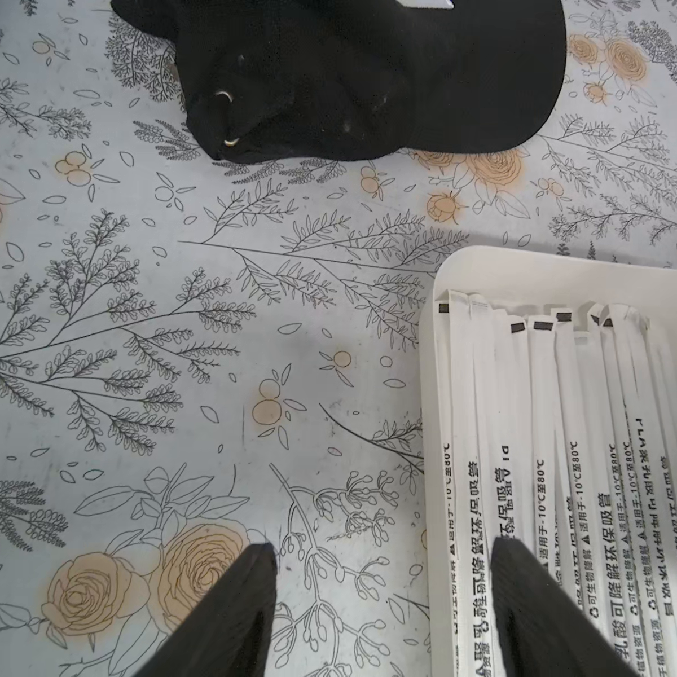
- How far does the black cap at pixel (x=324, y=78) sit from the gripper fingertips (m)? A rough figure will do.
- 0.20 meters
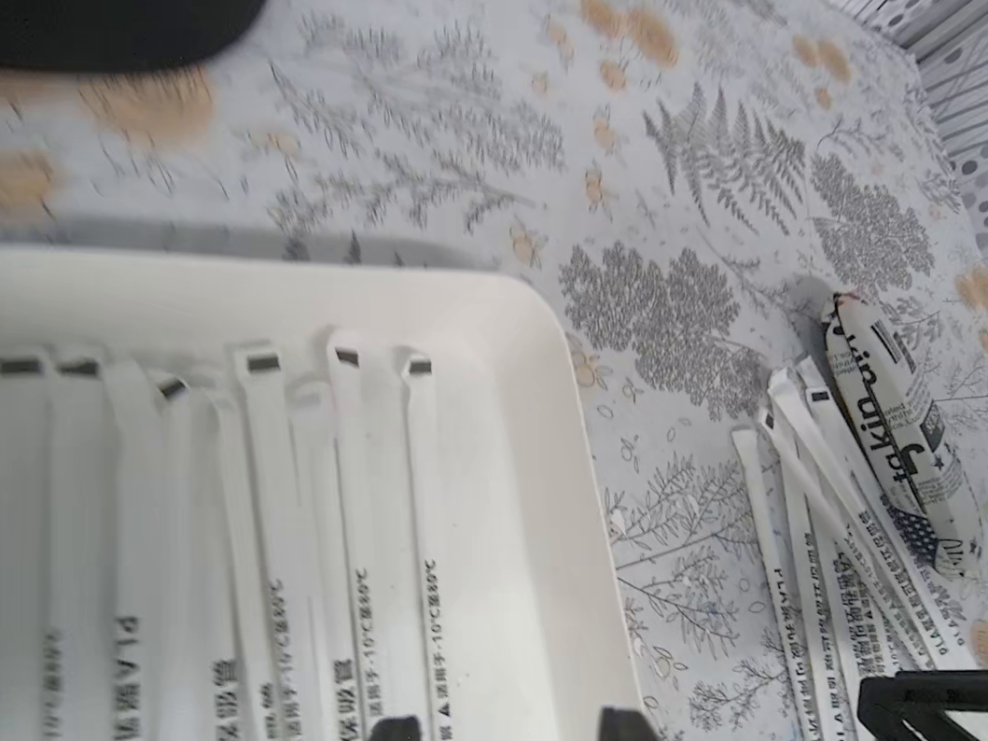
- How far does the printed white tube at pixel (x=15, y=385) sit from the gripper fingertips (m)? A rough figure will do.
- 0.16 meters
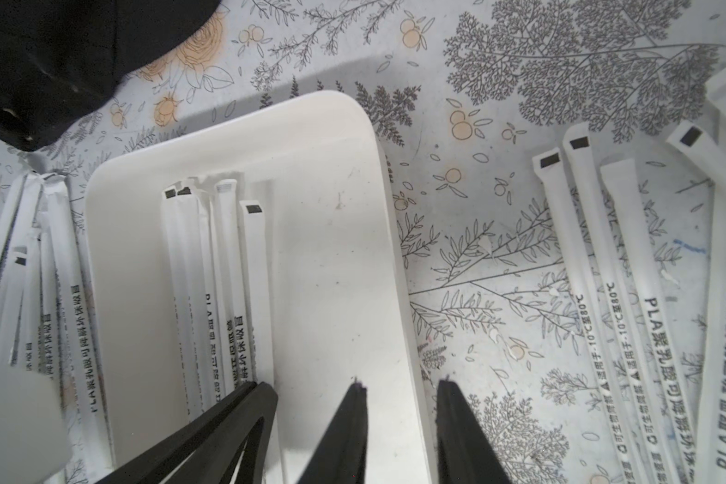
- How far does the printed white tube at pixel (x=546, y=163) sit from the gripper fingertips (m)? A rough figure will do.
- 0.13 meters
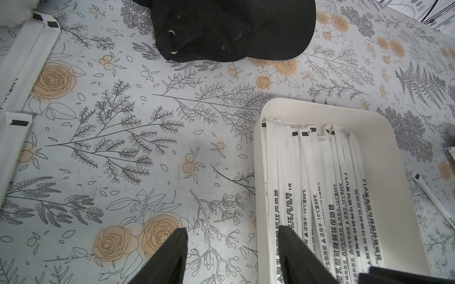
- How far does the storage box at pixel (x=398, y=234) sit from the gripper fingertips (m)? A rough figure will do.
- 0.23 meters
